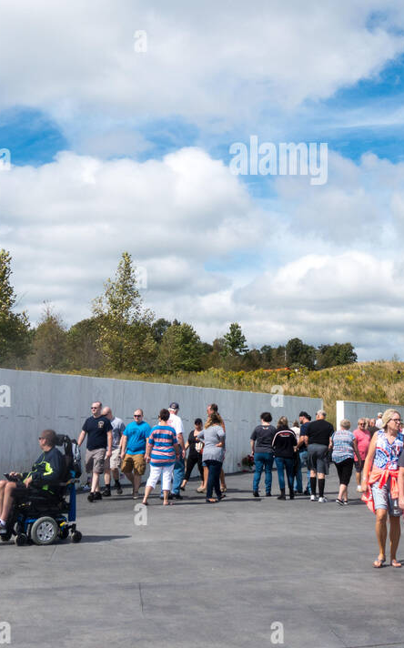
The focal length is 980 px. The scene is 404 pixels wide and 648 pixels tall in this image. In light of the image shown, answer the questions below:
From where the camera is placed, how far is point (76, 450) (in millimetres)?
23302

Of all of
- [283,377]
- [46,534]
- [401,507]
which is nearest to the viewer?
[401,507]

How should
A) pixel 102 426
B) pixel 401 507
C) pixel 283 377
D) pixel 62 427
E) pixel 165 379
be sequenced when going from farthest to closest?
pixel 283 377
pixel 165 379
pixel 62 427
pixel 102 426
pixel 401 507

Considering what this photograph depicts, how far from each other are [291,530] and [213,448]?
4.23m

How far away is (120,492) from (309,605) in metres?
12.5

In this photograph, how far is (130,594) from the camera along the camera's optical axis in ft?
32.8

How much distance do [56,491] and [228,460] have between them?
1903 centimetres

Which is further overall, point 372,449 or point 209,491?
point 209,491

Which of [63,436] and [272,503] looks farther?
[272,503]

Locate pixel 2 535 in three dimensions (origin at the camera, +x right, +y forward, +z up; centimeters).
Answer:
(-261, 1360, -275)

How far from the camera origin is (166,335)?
6571 cm

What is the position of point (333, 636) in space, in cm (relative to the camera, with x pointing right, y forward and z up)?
(108, 826, -252)

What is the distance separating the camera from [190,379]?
4364 cm

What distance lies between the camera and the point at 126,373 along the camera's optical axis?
155ft

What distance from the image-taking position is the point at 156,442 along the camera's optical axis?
18.6 m

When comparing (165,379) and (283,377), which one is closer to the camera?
(165,379)

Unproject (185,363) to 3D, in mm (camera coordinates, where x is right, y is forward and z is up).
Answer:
(-1325, 81228, -3174)

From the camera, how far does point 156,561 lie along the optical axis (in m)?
12.2

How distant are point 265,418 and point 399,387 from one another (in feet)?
120

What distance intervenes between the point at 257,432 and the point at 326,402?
2404 centimetres

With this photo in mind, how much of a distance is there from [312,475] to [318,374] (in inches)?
1706

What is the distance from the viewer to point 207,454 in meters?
19.7

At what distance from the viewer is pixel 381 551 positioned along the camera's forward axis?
12.2 meters
